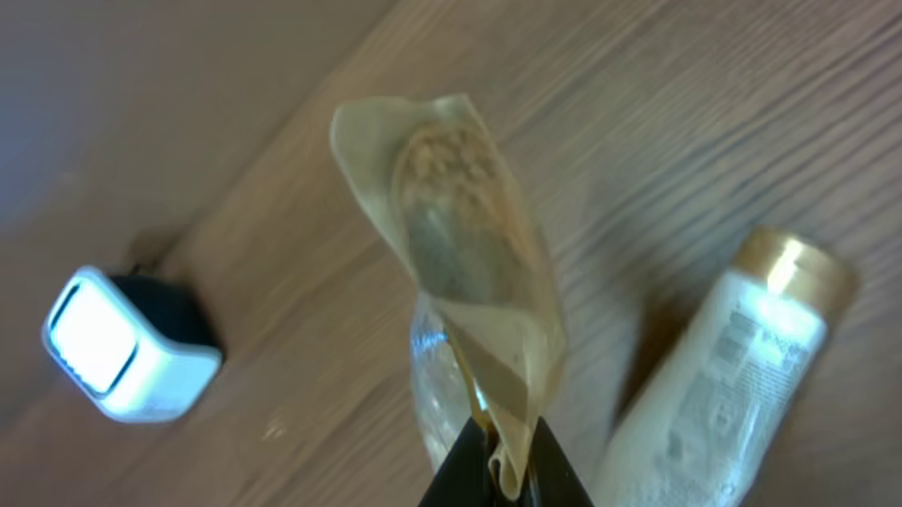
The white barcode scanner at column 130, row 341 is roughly 144mm across.
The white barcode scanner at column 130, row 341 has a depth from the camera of 424mm.
